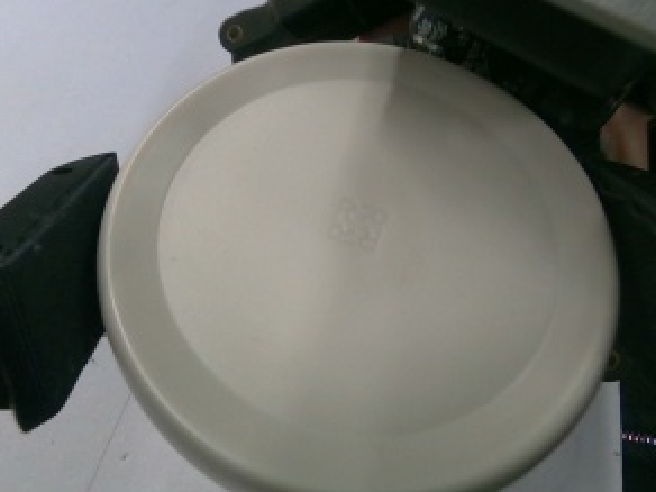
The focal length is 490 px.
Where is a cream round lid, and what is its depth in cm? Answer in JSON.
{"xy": [358, 286], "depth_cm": 7.2}
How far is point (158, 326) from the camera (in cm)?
6.8
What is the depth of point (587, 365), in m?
0.07
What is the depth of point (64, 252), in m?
0.07
